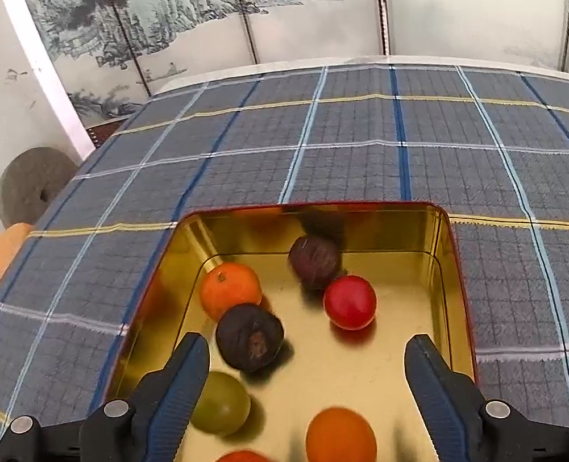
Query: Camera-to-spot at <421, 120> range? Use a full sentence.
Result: Relative to the camera, the spot at <421, 120> sits at a depth of 34.8 cm.
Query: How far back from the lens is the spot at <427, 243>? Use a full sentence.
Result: The z-distance from the camera to the spot at <427, 243> is 21.5 cm.
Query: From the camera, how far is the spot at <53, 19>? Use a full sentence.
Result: By my estimate, the spot at <53, 19> is 104.2 cm from the camera.
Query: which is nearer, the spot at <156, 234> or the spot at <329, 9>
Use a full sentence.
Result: The nearer to the camera, of the spot at <156, 234> and the spot at <329, 9>, is the spot at <156, 234>.
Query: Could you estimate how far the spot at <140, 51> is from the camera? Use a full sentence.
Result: Looking through the camera, the spot at <140, 51> is about 114.1 cm away.
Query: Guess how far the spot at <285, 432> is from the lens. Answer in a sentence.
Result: The distance between the camera and the spot at <285, 432> comes out to 16.7 cm.
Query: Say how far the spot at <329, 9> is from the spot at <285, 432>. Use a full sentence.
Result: The straight-line distance between the spot at <329, 9> and the spot at <285, 432> is 95.5 cm.
